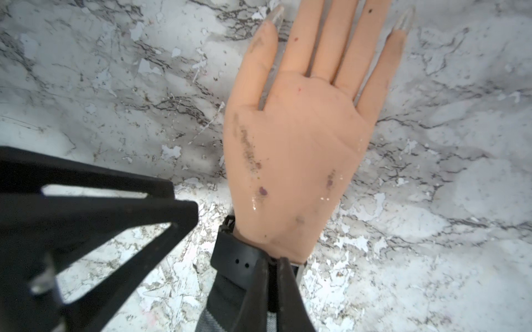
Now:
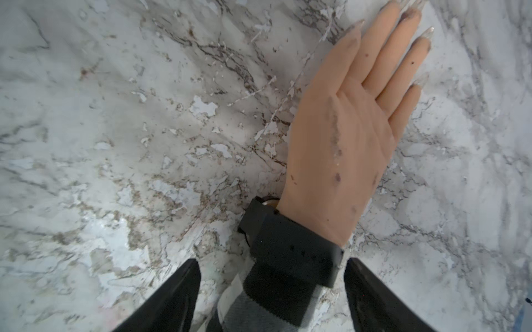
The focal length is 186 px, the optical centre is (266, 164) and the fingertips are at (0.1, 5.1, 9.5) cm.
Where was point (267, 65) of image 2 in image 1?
[212, 95]
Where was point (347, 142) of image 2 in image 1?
[267, 152]
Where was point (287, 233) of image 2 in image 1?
[230, 248]
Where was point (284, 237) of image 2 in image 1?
[228, 252]
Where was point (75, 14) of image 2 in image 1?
[81, 121]
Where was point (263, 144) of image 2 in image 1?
[226, 167]
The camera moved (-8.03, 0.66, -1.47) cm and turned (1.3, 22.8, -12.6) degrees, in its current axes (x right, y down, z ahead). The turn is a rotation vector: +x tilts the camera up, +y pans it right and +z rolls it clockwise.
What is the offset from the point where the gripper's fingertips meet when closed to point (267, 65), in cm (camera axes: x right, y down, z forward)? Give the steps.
Match in image 1: (212, 95)
Lens distortion: small
Without the rotation = (212, 95) rotated by (-1.3, -22.8, 12.6) degrees = (139, 65)
Disparity in x = 139 − 267 = -128 px
Pixels from centre = 139 − 266 = -127 px
Depth = (focal length × move right − pixels from centre × move ahead) ÷ disparity = (186 × (-8.03) − (-127) × (-1.47)) ÷ (-128) = (-1493.58 − 186.69) ÷ (-128) = -1680.27 ÷ (-128) = 13.1 cm
Right of the camera ≈ 0.0 cm
Down from the camera ≈ -6.5 cm
Offset = (right, down, depth) − fingertips = (0.0, -6.5, 13.1) − (0.1, 5.1, 9.5) = (-0.1, -11.6, 3.6) cm
If I closed now, would that point be between the fingertips? no
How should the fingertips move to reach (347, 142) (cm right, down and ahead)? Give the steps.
Match in image 1: (267, 152)
Lens distortion: small
Without the rotation = (267, 152) rotated by (-1.3, -22.8, 12.6) degrees = (192, 147)
Disparity in x = 192 − 347 = -155 px
Pixels from centre = 192 − 266 = -74 px
Depth = (focal length × move right − pixels from centre × move ahead) ÷ disparity = (186 × (-8.03) − (-74) × (-1.47)) ÷ (-155) = (-1493.58 − 108.78) ÷ (-155) = -1602.36 ÷ (-155) = 10.3 cm
Right of the camera = (x − centre x) × depth ÷ focal length = (347 − 266) × 10.3 ÷ 186 = 4.5 cm
Down from the camera = (y − centre y) × depth ÷ focal length = (142 − 164) × 10.3 ÷ 186 = -1.2 cm
Offset = (right, down, depth) − fingertips = (4.5, -1.2, 10.3) − (0.1, 5.1, 9.5) = (4.4, -6.3, 0.8) cm
If I closed now, would that point be between the fingertips? no
